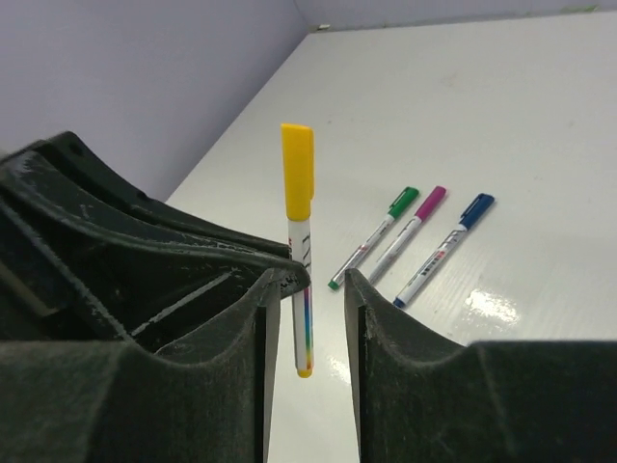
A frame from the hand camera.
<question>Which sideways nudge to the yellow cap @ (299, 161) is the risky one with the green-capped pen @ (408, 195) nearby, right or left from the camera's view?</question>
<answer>Right</answer>
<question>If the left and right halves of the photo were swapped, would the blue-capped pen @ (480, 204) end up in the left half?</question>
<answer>Yes</answer>
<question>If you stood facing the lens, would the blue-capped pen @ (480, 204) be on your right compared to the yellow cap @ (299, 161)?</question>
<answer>No</answer>
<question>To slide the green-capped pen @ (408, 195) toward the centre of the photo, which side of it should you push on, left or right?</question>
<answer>Right</answer>
